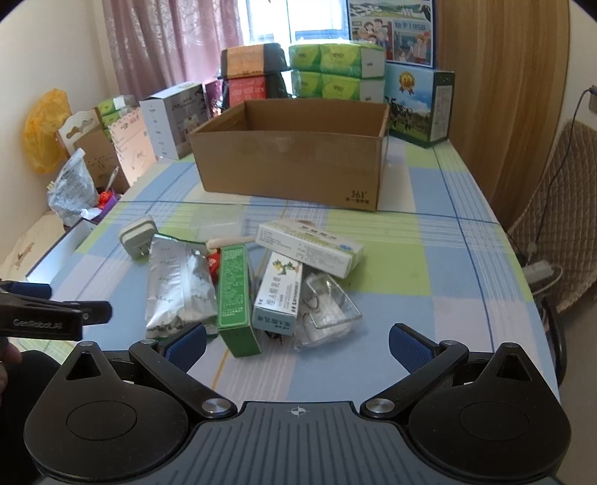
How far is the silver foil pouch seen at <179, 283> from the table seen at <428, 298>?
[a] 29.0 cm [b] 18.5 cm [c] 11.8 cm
[a] 29.0 cm
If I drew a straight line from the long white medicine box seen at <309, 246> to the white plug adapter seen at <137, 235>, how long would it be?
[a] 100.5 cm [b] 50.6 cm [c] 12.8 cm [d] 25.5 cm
[d] 25.5 cm
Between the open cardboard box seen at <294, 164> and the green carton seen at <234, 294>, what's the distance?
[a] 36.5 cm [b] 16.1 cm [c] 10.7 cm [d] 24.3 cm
[d] 24.3 cm
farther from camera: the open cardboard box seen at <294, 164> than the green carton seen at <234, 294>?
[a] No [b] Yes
[b] Yes
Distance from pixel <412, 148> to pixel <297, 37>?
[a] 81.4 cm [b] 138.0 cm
[b] 138.0 cm
